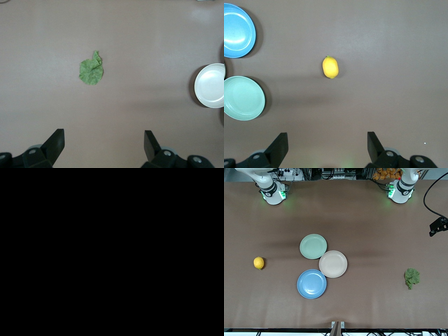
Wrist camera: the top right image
[request] How wide should I open the fingers to get around the lemon at [330, 67]? Answer in a sentence.
[reply] The real-world width of the lemon at [330, 67] is close to 0.059 m.
[request] What's the overall length of the lemon at [330, 67]? Answer in a sentence.
[reply] Judging from the image, the lemon at [330, 67] is about 0.092 m long.
[request] Straight-line distance, the lemon at [330, 67] to the mint-green plate at [243, 98]? Answer in a sentence.
[reply] The vector from the lemon at [330, 67] to the mint-green plate at [243, 98] has a length of 0.411 m.
